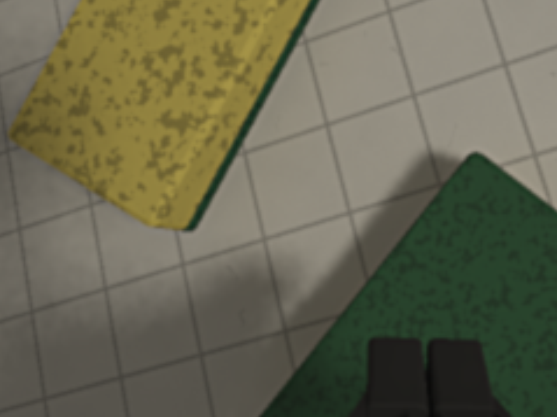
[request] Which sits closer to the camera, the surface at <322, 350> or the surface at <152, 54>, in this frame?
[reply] The surface at <322, 350>.
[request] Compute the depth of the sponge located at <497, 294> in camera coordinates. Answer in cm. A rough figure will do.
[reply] Around 19 centimetres.
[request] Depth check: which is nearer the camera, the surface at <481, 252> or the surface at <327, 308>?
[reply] The surface at <481, 252>.
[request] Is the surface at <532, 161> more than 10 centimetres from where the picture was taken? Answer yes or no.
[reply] Yes.
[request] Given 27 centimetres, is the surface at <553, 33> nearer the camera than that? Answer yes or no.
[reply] Yes.
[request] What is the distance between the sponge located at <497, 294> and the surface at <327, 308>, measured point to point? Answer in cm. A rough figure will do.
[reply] Around 6 centimetres.
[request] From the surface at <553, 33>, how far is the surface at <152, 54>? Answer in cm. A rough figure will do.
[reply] Around 13 centimetres.
